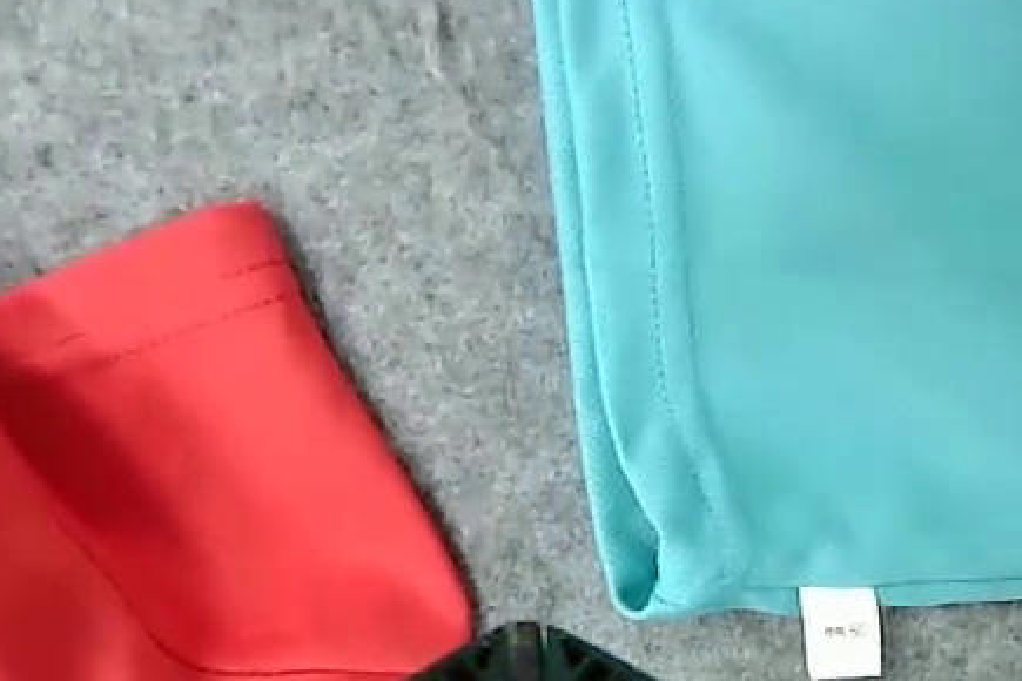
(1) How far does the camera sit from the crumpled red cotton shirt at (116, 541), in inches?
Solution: 8.0 in.
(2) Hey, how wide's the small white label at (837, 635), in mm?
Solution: 15 mm.
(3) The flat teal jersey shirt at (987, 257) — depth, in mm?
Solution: 200 mm.
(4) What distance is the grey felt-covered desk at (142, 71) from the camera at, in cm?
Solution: 19.6 cm.
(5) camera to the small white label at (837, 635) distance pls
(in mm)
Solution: 211 mm.
